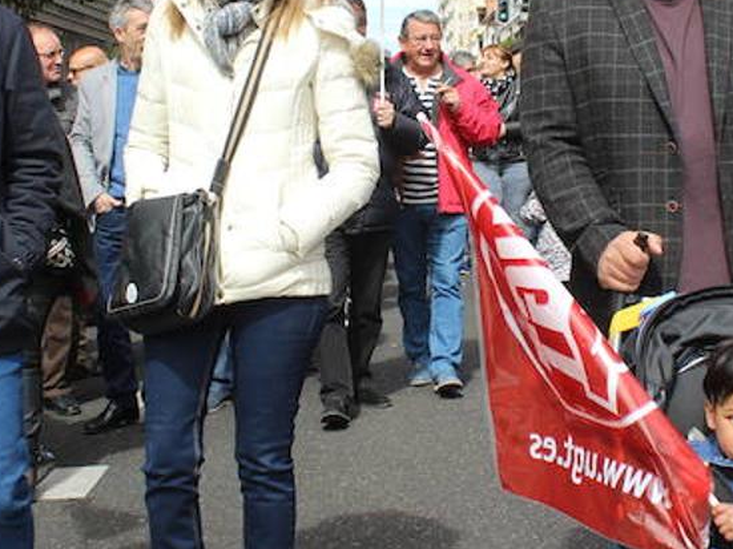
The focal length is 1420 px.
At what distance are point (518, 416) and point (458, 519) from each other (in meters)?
2.13

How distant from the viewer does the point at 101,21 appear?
42.0m

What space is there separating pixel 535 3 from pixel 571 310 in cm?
114

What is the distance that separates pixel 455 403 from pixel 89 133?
7.64 ft

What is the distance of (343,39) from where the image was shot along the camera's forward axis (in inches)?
146

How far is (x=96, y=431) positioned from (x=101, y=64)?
2.21 metres

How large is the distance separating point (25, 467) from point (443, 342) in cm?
434

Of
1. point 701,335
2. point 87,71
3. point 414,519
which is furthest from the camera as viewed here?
point 87,71

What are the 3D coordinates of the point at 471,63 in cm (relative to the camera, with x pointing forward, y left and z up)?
(1109, -83, 167)

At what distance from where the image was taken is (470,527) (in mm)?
5086

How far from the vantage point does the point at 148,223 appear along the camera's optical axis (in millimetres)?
3473

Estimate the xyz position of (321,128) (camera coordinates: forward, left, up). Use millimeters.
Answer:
(3780, 120, 391)

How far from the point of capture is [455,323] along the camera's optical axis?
7.81 meters

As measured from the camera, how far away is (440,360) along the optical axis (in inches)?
306

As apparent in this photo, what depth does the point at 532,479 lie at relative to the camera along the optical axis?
3107 mm

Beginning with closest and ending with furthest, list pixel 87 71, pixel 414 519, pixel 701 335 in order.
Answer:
1. pixel 701 335
2. pixel 414 519
3. pixel 87 71

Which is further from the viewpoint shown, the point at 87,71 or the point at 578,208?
the point at 87,71

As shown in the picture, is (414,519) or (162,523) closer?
(162,523)

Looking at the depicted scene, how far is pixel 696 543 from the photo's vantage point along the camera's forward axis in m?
2.68

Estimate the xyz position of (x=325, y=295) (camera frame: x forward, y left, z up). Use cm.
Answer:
(367, 10, -5)

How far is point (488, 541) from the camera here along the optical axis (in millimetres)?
4896

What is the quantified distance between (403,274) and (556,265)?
100cm
